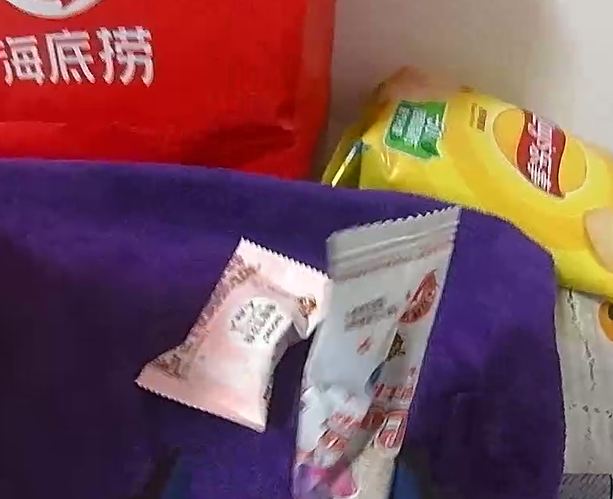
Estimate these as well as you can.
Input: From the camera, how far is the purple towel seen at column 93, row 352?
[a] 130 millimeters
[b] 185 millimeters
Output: [b] 185 millimeters
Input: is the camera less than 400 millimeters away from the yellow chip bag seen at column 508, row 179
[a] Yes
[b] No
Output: [a] Yes
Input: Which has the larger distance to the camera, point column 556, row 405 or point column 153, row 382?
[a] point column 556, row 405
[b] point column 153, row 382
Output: [b] point column 153, row 382
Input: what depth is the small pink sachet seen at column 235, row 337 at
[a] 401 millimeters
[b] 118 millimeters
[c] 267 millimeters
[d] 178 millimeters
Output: [d] 178 millimeters
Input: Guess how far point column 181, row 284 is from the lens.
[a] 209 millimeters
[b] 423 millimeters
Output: [a] 209 millimeters
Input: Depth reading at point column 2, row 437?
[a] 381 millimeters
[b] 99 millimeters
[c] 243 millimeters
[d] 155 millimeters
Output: [d] 155 millimeters
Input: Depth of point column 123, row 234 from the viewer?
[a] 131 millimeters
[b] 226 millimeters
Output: [b] 226 millimeters
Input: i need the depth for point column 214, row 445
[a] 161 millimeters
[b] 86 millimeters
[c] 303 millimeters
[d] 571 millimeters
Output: [a] 161 millimeters
